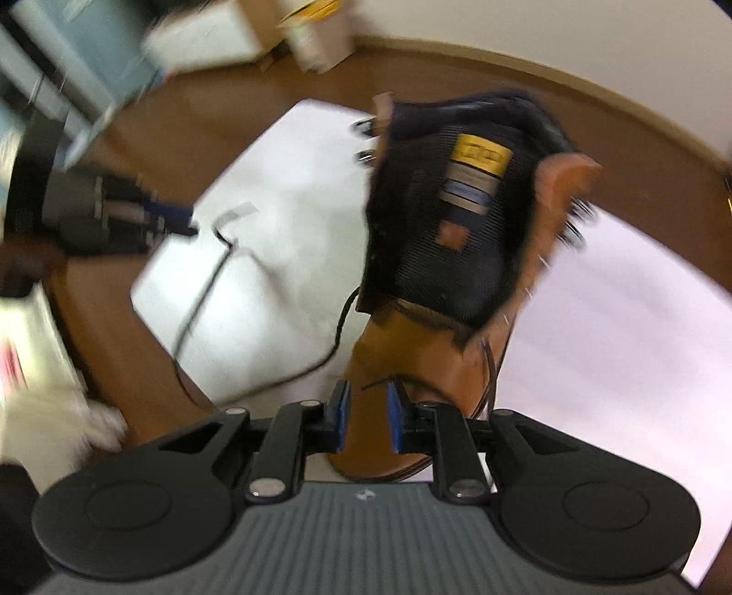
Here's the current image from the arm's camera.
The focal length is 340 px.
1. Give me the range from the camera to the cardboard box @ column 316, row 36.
136.0 centimeters
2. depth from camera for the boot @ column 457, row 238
19.5 centimeters
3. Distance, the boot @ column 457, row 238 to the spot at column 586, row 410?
20.5 centimeters
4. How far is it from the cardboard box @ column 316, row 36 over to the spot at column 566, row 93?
134.5 centimeters
